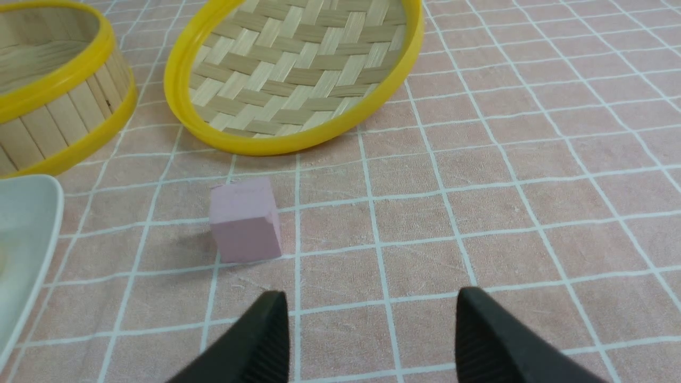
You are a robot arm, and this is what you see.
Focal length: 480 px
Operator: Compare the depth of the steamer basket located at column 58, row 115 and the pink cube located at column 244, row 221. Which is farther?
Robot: the steamer basket
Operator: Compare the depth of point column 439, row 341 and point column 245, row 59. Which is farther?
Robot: point column 245, row 59
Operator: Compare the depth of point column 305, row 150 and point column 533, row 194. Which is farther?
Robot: point column 305, row 150
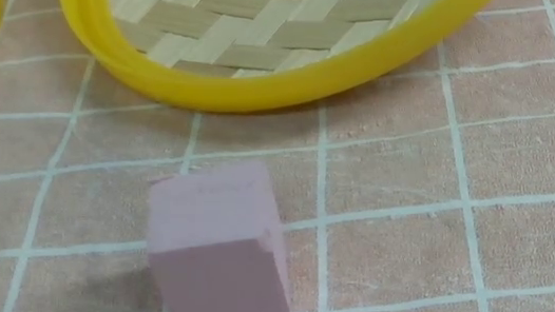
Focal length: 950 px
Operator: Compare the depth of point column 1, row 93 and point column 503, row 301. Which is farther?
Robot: point column 1, row 93
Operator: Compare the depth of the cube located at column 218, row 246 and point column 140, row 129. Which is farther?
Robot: point column 140, row 129
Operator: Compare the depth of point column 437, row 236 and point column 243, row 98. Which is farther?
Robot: point column 243, row 98
